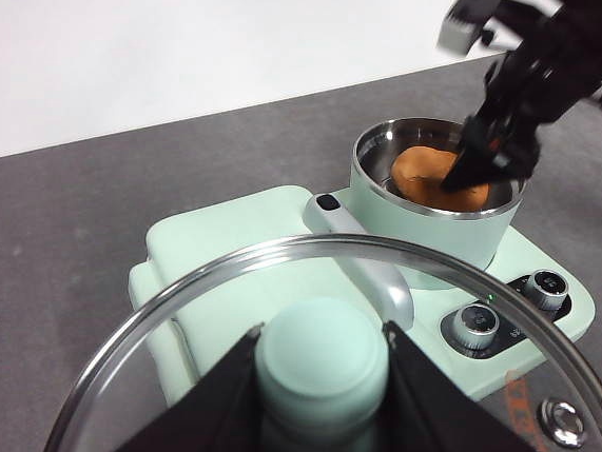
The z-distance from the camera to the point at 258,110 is 78.3 cm.
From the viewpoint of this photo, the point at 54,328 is 45.5 cm away.
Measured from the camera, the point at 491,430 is 7.3 cm away.
